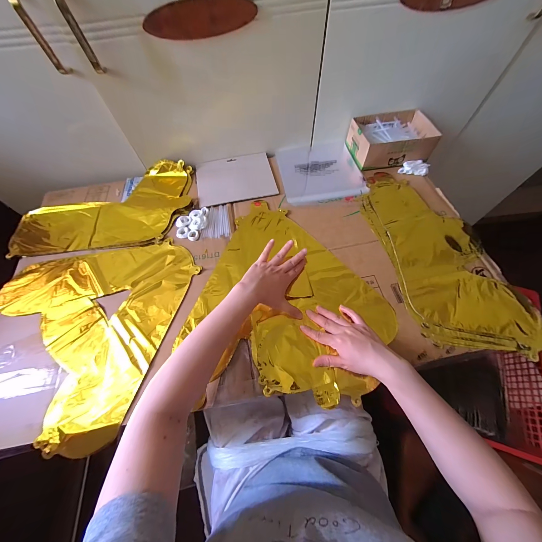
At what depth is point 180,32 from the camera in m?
0.414

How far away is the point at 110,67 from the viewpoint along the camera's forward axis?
1.420 ft

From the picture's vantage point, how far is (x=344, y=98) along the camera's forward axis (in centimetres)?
60.5

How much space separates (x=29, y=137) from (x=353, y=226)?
1353 millimetres

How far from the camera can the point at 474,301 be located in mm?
418

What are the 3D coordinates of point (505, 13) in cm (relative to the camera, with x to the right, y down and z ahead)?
(49.3, -54.1, 48.0)

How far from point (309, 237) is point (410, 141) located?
350 millimetres

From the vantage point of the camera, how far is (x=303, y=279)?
457mm

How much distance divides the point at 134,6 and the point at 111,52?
10.1cm

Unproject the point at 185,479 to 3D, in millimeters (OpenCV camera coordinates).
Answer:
(-269, 656, 721)

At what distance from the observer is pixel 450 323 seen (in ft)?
1.357

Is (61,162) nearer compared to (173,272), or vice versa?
(173,272)

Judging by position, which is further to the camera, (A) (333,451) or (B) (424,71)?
(B) (424,71)

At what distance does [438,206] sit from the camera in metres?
0.540

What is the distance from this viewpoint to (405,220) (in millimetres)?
500

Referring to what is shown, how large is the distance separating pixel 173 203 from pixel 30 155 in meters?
0.961

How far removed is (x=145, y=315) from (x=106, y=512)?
0.928 ft

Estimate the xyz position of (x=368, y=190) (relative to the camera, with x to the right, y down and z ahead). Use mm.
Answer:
(238, -198, 561)

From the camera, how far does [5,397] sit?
416 millimetres

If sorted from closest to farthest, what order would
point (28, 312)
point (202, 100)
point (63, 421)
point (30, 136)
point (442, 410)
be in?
point (442, 410) < point (63, 421) < point (28, 312) < point (202, 100) < point (30, 136)

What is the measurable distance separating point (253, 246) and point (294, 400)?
393mm

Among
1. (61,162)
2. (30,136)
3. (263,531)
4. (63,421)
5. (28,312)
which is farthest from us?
(61,162)

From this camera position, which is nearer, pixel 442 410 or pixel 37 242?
pixel 442 410
